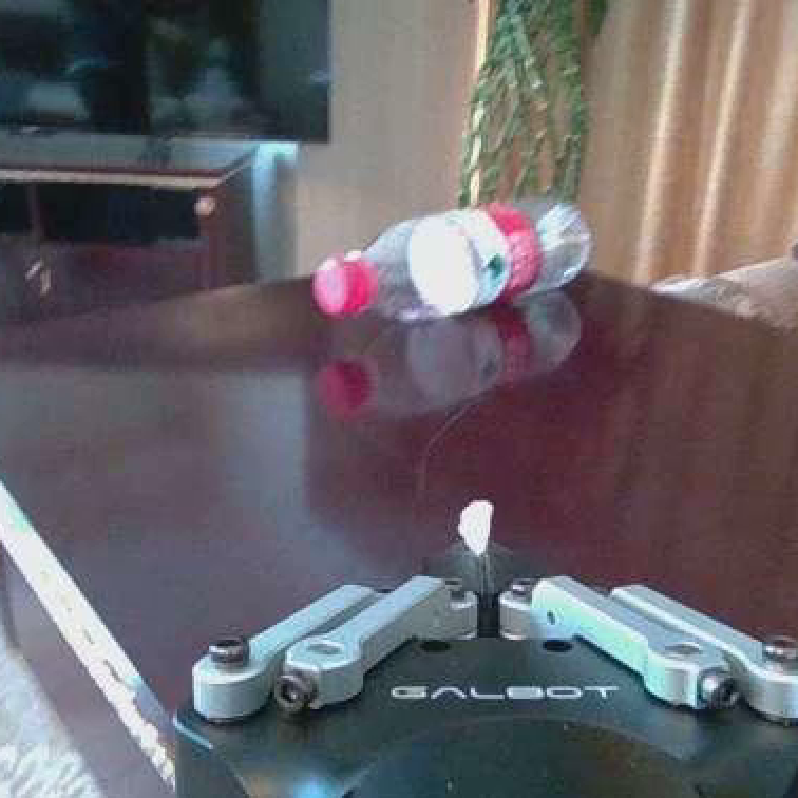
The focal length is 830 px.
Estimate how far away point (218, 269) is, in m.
2.29
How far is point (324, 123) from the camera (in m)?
2.26
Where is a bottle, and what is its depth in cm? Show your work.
Pixel: (442, 264)
Edge pixels: (441, 215), (462, 312)
Apparent span = sqrt((462 - 441)**2 + (312 - 215)**2) = 99 px
True span ~ 6.1 cm
Depth = focal length * true span / apparent span = 830 * 6.1 / 99 = 51.1 cm
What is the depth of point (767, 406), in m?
0.42
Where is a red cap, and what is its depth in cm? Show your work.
Pixel: (345, 281)
Edge pixels: (313, 285), (376, 285)
Apparent span = 376 - 313 = 63 px
True span ~ 3.7 cm
Depth = focal length * true span / apparent span = 830 * 3.7 / 63 = 48.7 cm
